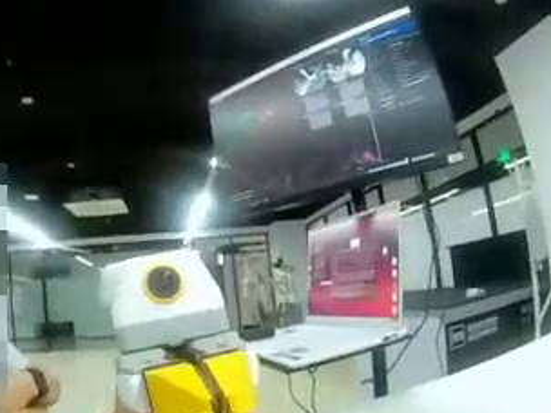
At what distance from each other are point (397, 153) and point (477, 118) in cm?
340.2

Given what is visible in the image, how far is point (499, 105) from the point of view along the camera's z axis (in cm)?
315.1

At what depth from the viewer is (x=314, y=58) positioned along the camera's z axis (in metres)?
0.84

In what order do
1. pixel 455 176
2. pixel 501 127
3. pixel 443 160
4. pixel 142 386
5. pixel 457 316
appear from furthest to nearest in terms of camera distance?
1. pixel 455 176
2. pixel 501 127
3. pixel 457 316
4. pixel 443 160
5. pixel 142 386

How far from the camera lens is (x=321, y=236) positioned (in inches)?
37.67

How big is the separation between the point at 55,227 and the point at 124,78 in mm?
2545

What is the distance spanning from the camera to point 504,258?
278.0 cm

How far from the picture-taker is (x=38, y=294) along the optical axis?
386.8cm

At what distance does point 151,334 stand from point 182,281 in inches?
1.63

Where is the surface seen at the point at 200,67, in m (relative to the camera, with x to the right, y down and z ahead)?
(-0.524, -1.023, 2.643)

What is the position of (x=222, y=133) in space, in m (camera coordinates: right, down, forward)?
(-0.140, -0.197, 1.009)

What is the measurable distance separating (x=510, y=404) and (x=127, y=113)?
3.23m

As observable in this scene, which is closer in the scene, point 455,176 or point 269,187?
point 269,187

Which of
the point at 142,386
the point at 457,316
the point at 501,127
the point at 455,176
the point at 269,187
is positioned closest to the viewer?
the point at 142,386

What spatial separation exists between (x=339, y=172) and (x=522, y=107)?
97.49 inches

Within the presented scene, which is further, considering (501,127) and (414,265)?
(414,265)

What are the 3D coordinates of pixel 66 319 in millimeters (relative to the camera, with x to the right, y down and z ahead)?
(-2443, 1326, 3888)

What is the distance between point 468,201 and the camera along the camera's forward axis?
373.3cm

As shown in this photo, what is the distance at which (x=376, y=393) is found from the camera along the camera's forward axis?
81.4 cm

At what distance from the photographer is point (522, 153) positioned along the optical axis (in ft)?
9.92

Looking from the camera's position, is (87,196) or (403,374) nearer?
(403,374)

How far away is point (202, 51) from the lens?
8.098 ft

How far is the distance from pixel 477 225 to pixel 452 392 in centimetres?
348.5
